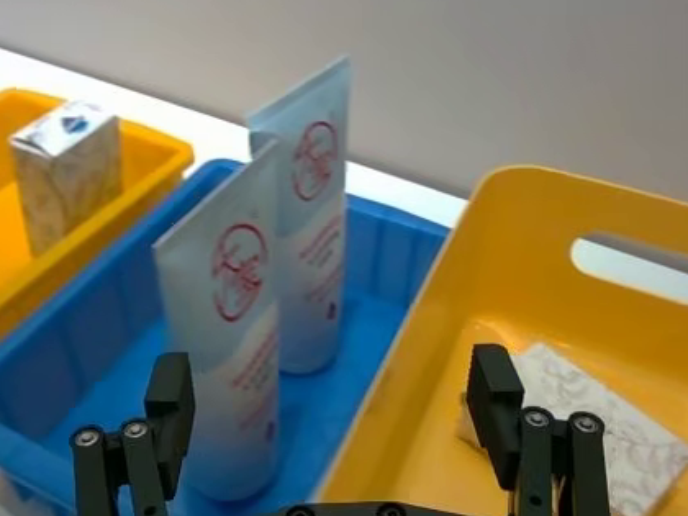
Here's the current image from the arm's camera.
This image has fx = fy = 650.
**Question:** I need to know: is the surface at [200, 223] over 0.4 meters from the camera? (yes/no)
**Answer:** No.

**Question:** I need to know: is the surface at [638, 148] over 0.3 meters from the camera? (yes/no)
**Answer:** Yes.

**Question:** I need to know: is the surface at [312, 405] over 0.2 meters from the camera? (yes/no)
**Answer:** Yes.

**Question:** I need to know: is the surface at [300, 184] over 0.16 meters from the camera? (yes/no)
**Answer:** Yes.

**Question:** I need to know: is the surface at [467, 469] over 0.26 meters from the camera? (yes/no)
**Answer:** Yes.

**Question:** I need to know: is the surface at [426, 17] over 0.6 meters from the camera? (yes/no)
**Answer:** No.

